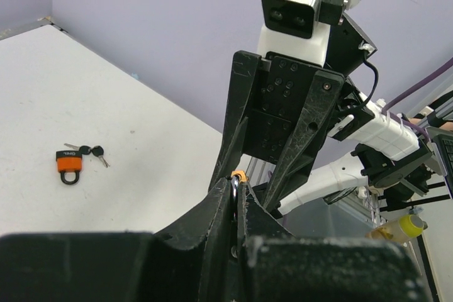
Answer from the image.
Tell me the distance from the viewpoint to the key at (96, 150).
Maybe 24 inches.
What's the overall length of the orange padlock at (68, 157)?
3 inches end to end.
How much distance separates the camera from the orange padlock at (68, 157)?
It's 22 inches away.
